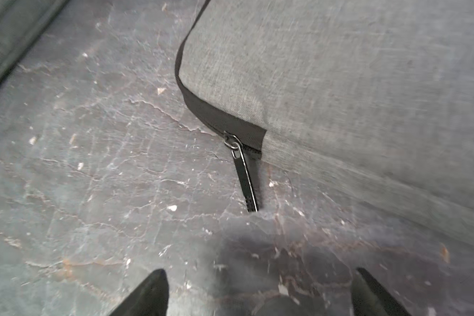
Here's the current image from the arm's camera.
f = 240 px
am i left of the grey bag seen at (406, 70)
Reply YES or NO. YES
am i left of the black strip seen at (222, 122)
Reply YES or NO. NO
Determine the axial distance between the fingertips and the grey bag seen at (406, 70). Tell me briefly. Roughly 5.0 centimetres.
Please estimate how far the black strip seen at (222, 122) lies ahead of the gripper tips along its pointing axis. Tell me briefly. Something like 6.1 centimetres.
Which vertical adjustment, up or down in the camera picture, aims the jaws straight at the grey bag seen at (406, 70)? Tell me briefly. I'd say up.
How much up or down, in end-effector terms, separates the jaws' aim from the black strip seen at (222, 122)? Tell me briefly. Move 4.3 centimetres up.
